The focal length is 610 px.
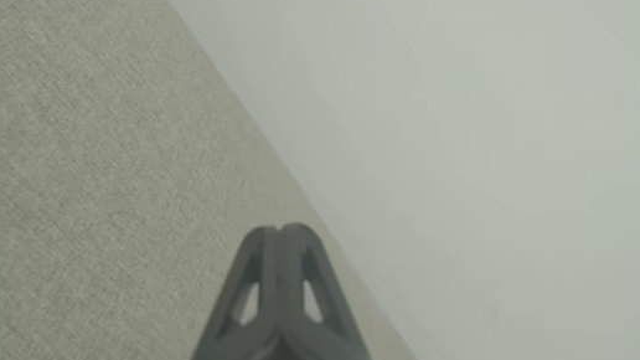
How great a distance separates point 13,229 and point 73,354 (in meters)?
0.05

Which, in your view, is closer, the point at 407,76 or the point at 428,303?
the point at 407,76

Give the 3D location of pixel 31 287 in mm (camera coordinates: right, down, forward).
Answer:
(-99, 37, 205)

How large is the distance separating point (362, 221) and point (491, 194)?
0.16 m

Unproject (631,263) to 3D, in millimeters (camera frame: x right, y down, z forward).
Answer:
(394, 105, 766)

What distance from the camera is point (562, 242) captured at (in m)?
0.76

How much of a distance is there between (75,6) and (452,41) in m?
0.42

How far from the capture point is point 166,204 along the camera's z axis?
0.952 feet

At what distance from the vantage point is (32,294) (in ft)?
0.67

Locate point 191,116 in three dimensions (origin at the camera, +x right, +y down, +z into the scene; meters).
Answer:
(-0.073, -0.038, 0.351)

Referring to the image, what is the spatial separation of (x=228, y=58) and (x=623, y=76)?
40.9cm

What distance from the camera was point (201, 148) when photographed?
34.3cm

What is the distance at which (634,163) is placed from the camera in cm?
68.8

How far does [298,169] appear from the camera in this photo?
0.71 meters

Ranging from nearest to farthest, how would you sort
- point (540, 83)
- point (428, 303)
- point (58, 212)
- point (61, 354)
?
point (61, 354) → point (58, 212) → point (540, 83) → point (428, 303)

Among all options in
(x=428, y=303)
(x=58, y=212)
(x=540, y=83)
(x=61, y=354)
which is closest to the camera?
(x=61, y=354)

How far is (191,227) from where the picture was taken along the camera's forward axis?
0.981 feet

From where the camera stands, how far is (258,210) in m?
0.37

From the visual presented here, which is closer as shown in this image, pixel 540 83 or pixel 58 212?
pixel 58 212

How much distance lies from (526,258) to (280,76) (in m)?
0.39

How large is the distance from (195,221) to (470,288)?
0.57 metres

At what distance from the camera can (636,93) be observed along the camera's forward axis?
643mm

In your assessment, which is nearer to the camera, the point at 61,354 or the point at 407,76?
the point at 61,354
